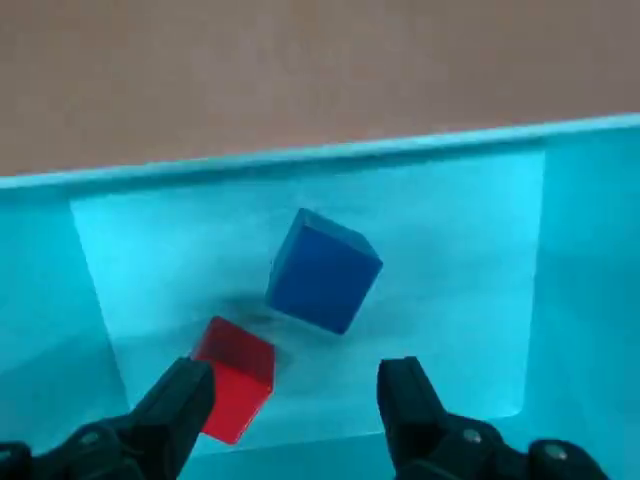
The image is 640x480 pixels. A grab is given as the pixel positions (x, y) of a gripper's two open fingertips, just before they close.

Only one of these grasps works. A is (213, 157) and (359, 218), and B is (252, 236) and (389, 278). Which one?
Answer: B

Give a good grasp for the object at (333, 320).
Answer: [[250, 236], [382, 296]]

